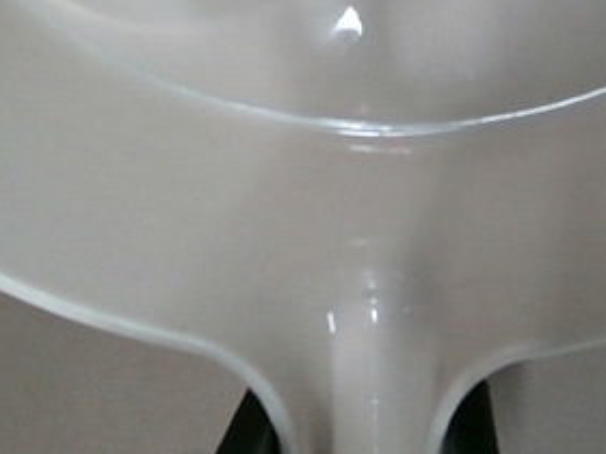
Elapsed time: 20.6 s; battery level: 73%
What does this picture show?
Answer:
A close-up of a shiny, pale plastic object, like a dustpan, that narrows to a ridged neck above a plain greyish surface, with dark gripper tips at the bottom edge.
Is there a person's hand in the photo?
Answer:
No, there is no hand in view.
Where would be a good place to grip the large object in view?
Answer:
By its narrow neck
Who's closer to the camera, the spot at pixel (169, 359) or the dustpan handle at (369, 424)?
Answer:
The dustpan handle at (369, 424)
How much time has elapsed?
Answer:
20.6 s
